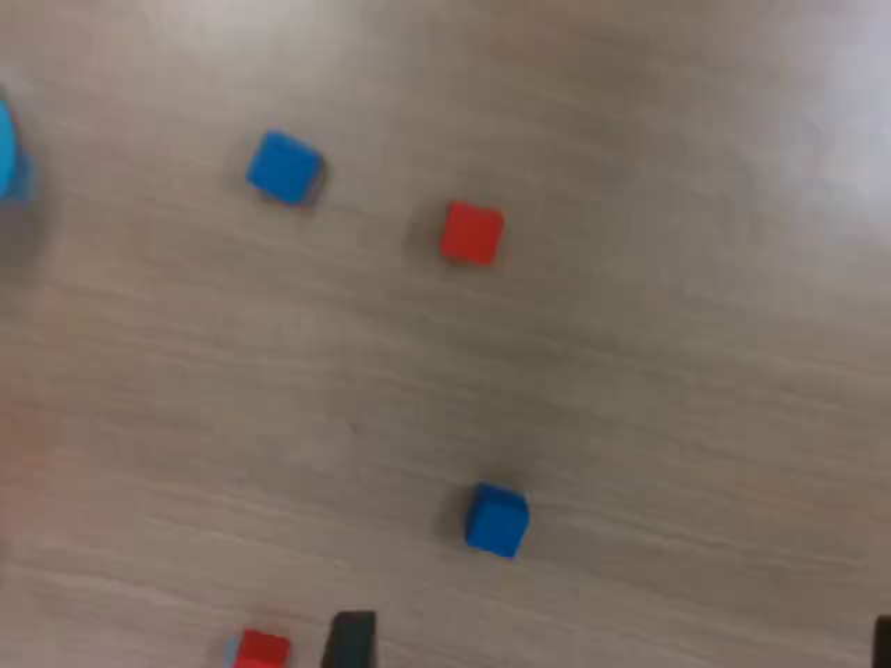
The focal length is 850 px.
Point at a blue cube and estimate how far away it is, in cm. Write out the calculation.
Location: (499, 511)
Opposite edges: (488, 550), (507, 490)
Apparent size = √((507 − 488)² + (550 − 490)²) = 63 px
Actual size ≈ 3.2 cm
Depth = focal length × actual size / apparent size = 850 × 3.2 / 63 = 43.2 cm
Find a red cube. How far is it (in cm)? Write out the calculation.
Location: (475, 228)
Opposite edges: (465, 262), (479, 208)
Apparent size = √((479 − 465)² + (262 − 208)²) = 56 px
Actual size ≈ 2.6 cm
Depth = focal length × actual size / apparent size = 850 × 2.6 / 56 = 39.5 cm
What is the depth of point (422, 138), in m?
0.41
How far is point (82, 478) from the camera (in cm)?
43.8
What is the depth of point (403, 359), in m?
0.43
